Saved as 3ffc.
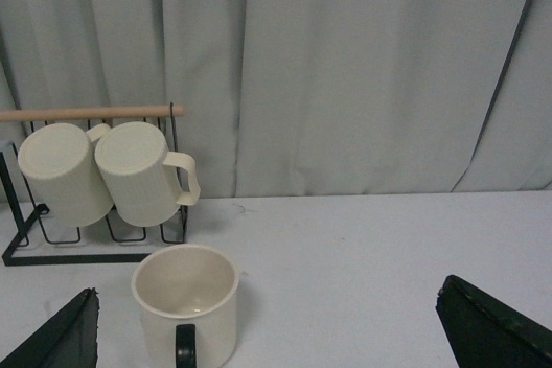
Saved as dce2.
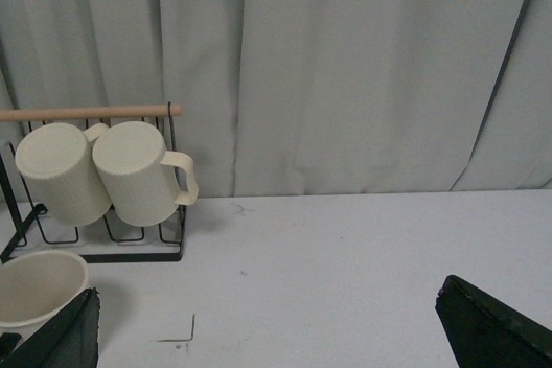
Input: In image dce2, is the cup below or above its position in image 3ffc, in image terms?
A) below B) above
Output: B
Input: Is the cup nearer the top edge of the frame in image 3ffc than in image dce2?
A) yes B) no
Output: B
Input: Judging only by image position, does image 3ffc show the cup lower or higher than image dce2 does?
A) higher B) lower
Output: B
